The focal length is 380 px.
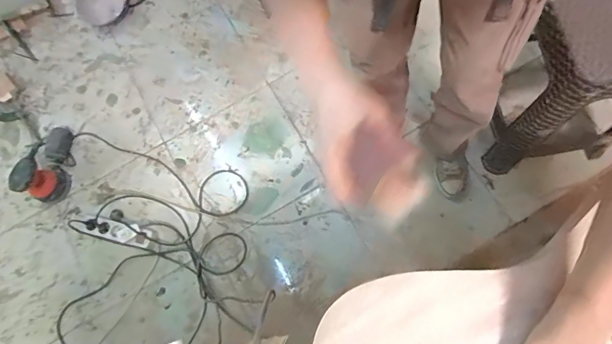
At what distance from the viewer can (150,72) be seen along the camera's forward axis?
1344mm

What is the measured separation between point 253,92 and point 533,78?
2.891ft

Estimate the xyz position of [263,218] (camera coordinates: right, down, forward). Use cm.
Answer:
(-12.7, 14.1, 117.1)

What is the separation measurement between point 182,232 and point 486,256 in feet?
2.925

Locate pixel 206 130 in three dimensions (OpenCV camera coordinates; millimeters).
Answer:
(-326, -137, 1278)

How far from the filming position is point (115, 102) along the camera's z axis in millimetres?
1343

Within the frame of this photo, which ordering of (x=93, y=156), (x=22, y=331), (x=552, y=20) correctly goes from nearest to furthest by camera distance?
1. (x=552, y=20)
2. (x=22, y=331)
3. (x=93, y=156)

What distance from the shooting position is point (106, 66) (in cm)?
137.4

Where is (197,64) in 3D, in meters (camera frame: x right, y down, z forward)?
(-0.370, -0.371, 1.340)

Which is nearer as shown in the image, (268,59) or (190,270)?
(190,270)

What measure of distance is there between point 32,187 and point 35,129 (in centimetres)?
27.6

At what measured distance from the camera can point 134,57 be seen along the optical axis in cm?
136.5

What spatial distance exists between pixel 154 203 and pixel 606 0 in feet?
4.141

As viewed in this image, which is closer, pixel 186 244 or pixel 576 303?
pixel 576 303

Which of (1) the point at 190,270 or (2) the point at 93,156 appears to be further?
(2) the point at 93,156

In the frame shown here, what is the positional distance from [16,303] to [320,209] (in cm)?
90.5

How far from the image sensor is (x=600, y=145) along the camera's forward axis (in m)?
1.040

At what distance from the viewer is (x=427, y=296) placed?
37.9 cm

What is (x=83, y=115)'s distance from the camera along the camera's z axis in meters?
1.325

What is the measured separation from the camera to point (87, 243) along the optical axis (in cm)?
121.4

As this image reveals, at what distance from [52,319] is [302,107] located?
0.945 metres

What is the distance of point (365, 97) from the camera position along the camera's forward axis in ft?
1.335

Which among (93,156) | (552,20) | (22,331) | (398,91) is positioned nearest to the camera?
(552,20)
